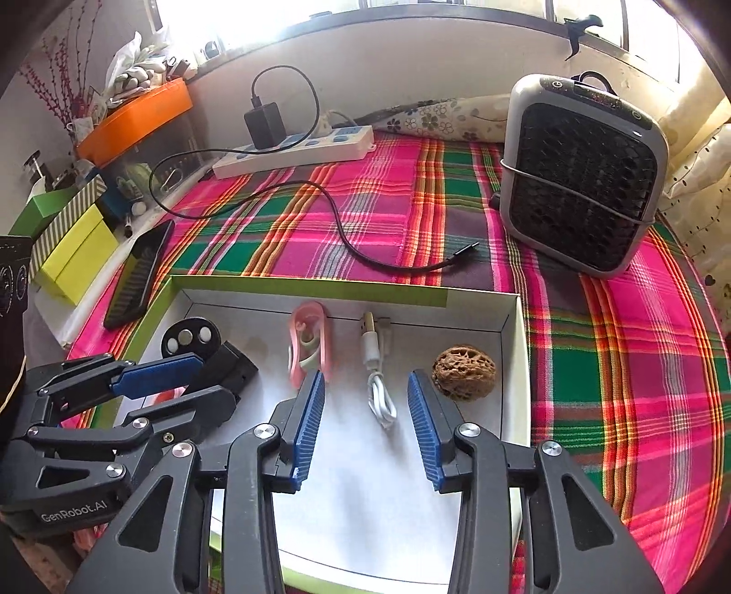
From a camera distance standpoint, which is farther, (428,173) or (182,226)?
(182,226)

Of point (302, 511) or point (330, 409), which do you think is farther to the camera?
point (330, 409)

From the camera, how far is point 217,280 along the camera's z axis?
172 mm

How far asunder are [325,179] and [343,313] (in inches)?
7.99

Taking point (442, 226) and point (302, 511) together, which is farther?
point (442, 226)

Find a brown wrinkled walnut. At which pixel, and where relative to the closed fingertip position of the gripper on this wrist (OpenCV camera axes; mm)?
[463,373], offset (43, -8, -14)

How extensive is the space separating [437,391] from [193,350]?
0.148 metres

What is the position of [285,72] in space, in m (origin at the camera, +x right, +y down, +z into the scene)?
(-0.130, -0.391, 0.334)

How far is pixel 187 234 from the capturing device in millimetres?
290

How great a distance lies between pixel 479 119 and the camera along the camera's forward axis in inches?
11.03

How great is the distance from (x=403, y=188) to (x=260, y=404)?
0.761 feet

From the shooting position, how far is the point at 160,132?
1.135 feet

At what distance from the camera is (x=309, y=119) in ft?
1.319

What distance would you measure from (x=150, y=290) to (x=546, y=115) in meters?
0.366

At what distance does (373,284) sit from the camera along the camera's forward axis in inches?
5.68

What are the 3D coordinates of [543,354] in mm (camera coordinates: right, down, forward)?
(106, 28, 140)

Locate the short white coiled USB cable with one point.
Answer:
(377, 371)

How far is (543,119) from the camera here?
11.2 cm

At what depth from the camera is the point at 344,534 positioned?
0.101 meters
